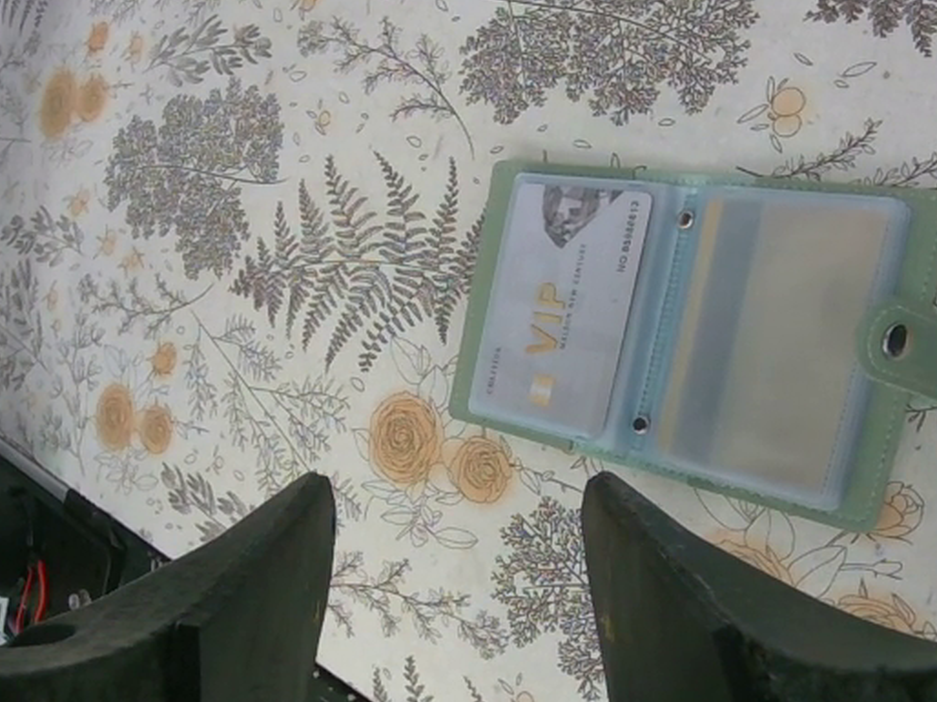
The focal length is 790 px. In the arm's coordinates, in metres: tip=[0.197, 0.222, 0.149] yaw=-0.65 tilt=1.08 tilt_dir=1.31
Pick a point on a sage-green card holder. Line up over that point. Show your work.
Sage-green card holder: pixel (708, 338)
Going straight down, the gripper lands at: (694, 475)
Error right in the picture ≈ 0.007 m
Error up in the picture ≈ 0.045 m
Picture right, in the arm's axes = (cos(yaw), sin(yaw)) = (cos(-0.65), sin(-0.65)) = (0.796, -0.605)
Picture up, in the arm's axes = (-sin(yaw), cos(yaw)) = (0.605, 0.796)
Move = error right × picture right + error up × picture up = 0.007 × (0.796, -0.605) + 0.045 × (0.605, 0.796) = (0.033, 0.032) m
Target = tip + move = (0.197, 0.222) + (0.033, 0.032) = (0.230, 0.254) m
Length of the move = √(0.033² + 0.032²) = 0.046 m
Lined up already (within 0.02 m)? 0.046 ≥ 0.02, so no
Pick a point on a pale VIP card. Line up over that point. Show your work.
Pale VIP card: pixel (569, 258)
Going straight down, the gripper lands at: (694, 475)
Error right in the picture ≈ -0.042 m
Error up in the picture ≈ 0.079 m
Picture right, in the arm's axes = (cos(yaw), sin(yaw)) = (cos(-0.65), sin(-0.65)) = (0.796, -0.605)
Picture up, in the arm's axes = (-sin(yaw), cos(yaw)) = (0.605, 0.796)
Move = error right × picture right + error up × picture up = -0.042 × (0.796, -0.605) + 0.079 × (0.605, 0.796) = (0.014, 0.088) m
Target = tip + move = (0.197, 0.222) + (0.014, 0.088) = (0.211, 0.310) m
Length of the move = √(0.014² + 0.088²) = 0.089 m
Lined up already (within 0.02 m)? 0.089 ≥ 0.02, so no
